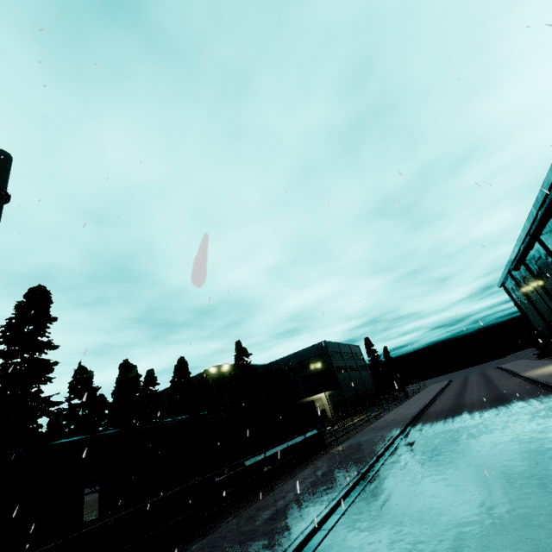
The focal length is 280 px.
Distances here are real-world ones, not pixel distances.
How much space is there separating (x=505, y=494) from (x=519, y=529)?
217cm

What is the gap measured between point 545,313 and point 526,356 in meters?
40.0

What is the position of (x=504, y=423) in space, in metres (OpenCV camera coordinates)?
(13.77, 8.84, 16.59)

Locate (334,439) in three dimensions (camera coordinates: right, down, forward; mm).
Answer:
(5811, 16313, 27547)

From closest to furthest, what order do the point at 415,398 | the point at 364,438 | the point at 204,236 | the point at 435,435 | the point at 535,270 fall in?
the point at 204,236 < the point at 435,435 < the point at 364,438 < the point at 535,270 < the point at 415,398

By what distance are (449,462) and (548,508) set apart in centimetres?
620

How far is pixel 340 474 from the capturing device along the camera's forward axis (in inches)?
594

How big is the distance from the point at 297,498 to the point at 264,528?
290 centimetres

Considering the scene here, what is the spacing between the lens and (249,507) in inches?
582

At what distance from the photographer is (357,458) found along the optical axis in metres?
17.7

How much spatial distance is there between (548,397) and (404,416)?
13804mm

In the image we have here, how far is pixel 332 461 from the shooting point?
1914 centimetres

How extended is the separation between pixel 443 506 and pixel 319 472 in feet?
32.3

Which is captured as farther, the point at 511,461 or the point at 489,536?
the point at 511,461

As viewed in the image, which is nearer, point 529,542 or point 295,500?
point 529,542

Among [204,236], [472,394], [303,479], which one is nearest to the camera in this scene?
[204,236]

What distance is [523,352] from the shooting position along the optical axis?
79938 mm

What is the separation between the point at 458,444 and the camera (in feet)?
49.5

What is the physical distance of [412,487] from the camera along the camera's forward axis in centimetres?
1112

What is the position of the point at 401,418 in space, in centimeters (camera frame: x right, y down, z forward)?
(1343, 1527, 2953)

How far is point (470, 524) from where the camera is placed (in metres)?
7.46

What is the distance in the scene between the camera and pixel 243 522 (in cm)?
1218

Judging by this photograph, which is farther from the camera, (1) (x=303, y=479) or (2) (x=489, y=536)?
(1) (x=303, y=479)
